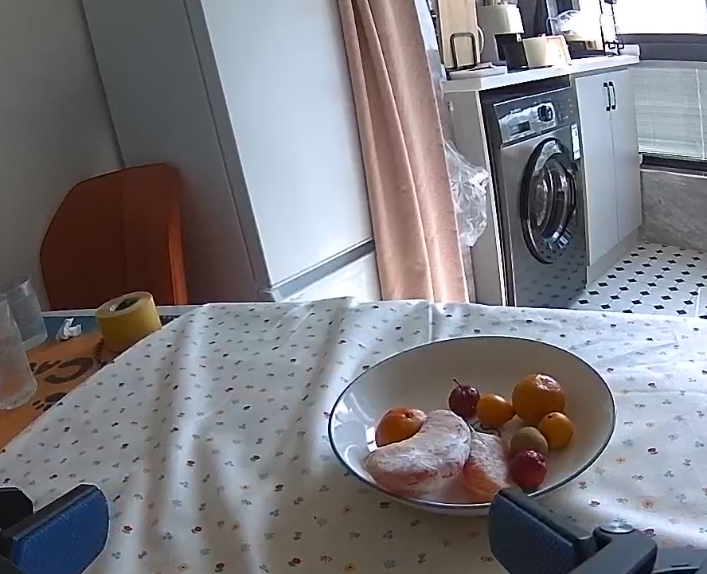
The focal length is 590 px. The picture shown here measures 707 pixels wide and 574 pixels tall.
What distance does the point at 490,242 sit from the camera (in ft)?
6.020

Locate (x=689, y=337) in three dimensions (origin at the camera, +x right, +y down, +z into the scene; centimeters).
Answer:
(32.6, 4.1, 50.5)

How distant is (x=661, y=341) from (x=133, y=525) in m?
0.487

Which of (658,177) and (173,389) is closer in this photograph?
(173,389)

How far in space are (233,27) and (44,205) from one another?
0.696m

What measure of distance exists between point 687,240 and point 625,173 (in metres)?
0.476

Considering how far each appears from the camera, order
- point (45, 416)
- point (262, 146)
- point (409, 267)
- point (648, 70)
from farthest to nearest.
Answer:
point (648, 70)
point (409, 267)
point (262, 146)
point (45, 416)

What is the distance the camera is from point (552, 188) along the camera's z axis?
1990 millimetres

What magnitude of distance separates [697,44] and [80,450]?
2836 mm

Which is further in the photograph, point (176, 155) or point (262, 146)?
point (176, 155)

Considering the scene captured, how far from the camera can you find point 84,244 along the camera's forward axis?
1361mm

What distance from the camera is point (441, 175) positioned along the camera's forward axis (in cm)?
146.8

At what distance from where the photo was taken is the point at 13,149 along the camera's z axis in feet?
4.251

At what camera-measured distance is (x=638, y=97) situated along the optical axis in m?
2.562

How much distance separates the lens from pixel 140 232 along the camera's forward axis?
4.252ft

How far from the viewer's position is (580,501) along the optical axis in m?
0.347

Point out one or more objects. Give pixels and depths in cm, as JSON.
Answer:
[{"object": "bowl", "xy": [590, 396], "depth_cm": 40.6}]

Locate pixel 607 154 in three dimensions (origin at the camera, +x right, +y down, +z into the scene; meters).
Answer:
(1.080, -0.577, 2.315)
